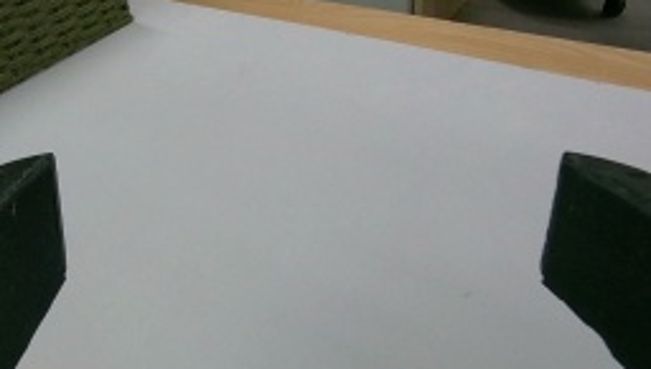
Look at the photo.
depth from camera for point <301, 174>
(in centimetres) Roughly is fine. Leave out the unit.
35
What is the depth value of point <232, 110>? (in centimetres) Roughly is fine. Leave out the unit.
41
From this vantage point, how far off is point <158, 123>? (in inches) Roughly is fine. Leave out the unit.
16
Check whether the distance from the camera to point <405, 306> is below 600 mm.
Yes
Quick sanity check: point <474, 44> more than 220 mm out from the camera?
Yes
